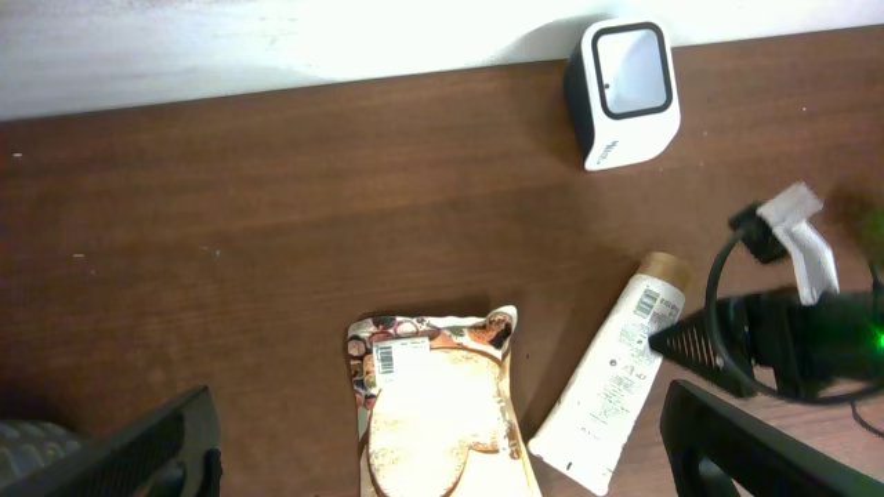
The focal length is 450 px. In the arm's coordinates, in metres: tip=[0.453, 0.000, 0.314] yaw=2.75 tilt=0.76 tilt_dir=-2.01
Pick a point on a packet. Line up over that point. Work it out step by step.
Packet: at (439, 436)
Where the gripper would land: (422, 393)
Offset right in the image: about 0.015 m
Offset up in the image: about -0.035 m
Image right, in the arm's axes = (cos(yaw), sin(yaw)) = (cos(2.75), sin(2.75)) = (-0.924, 0.382)
Image up, in the arm's axes = (-sin(yaw), cos(yaw)) = (-0.382, -0.924)
Move = offset right * image right + offset up * image up = 0.015 * (-0.924, 0.382) + (-0.035) * (-0.382, -0.924) = (0.000, 0.038) m
New position = tip + move = (0.453, 0.000) + (0.000, 0.038) = (0.453, 0.038) m
Length of the move = sqrt(0.000^2 + 0.038^2) = 0.038 m
Lined up to begin with (within 0.02 m)? 0.038 >= 0.02, so no
